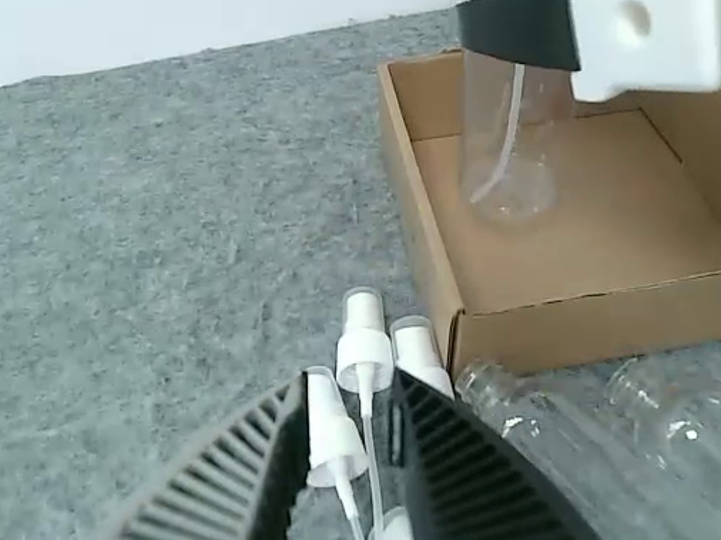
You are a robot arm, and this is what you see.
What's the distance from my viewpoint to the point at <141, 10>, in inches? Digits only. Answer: 19.1
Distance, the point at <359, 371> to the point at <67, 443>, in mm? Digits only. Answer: 134
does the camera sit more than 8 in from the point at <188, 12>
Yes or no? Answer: Yes.
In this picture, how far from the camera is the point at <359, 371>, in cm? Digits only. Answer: 25.5
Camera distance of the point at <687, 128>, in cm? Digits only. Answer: 35.4
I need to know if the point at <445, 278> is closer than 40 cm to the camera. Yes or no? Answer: Yes.
